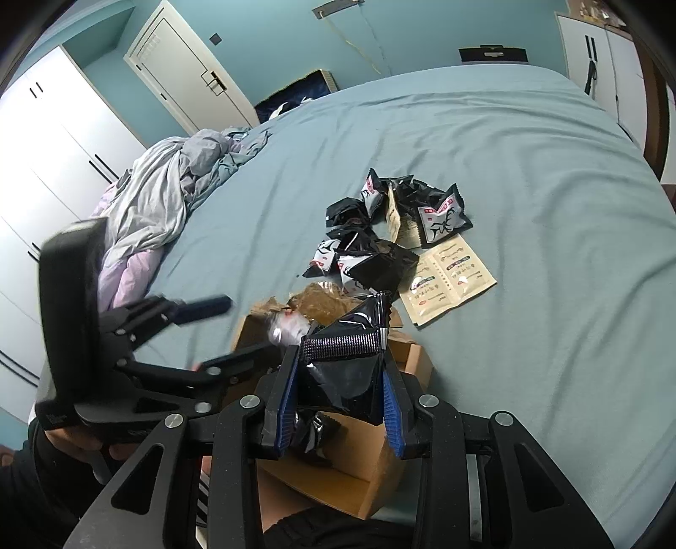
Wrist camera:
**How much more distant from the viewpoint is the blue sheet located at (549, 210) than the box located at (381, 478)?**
9.6 cm

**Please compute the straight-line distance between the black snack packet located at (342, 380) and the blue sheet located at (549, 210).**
30.6 cm

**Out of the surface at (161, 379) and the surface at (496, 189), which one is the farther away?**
the surface at (496, 189)

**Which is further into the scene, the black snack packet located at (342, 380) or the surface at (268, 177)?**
the surface at (268, 177)

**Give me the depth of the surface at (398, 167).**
38.0 cm

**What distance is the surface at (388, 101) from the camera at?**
54.9 cm

